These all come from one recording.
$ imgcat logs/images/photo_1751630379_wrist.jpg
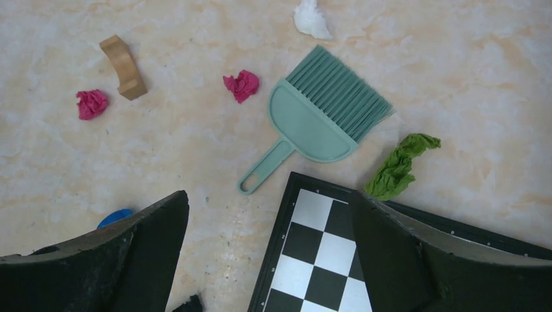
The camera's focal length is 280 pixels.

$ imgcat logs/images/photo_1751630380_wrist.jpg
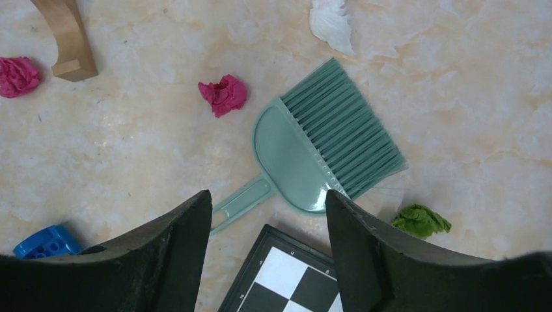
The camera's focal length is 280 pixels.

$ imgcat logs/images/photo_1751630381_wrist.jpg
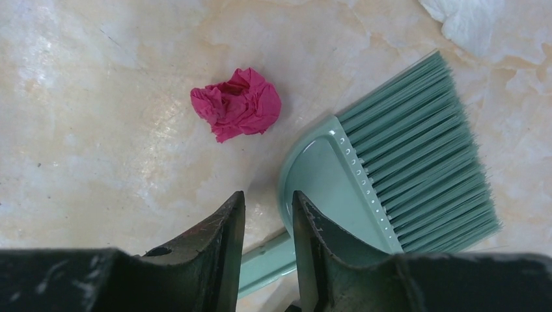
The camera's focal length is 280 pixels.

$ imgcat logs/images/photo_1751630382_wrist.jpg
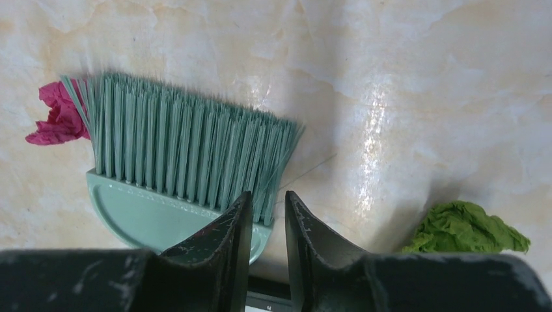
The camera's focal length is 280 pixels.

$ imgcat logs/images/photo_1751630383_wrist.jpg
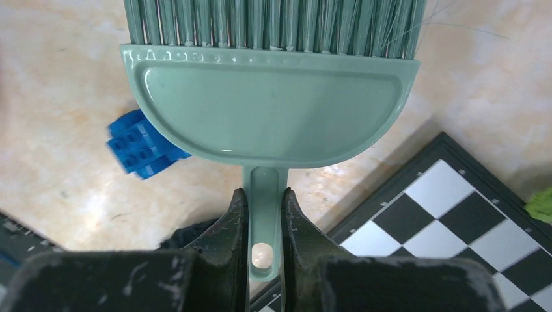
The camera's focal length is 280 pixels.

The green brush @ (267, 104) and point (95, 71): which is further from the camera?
Probably point (95, 71).
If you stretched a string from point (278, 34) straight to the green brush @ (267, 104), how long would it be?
That's roughly 2.8 cm.
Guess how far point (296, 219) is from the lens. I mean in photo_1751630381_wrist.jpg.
The camera is 11.9 cm from point (296, 219).
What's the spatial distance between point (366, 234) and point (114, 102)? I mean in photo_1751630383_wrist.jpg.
~25.5 cm
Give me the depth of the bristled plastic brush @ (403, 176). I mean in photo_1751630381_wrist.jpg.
It's about 15.9 cm away.
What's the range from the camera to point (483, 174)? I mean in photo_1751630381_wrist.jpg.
It's about 16.7 cm away.
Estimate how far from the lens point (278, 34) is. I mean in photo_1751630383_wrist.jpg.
Roughly 10.9 cm.
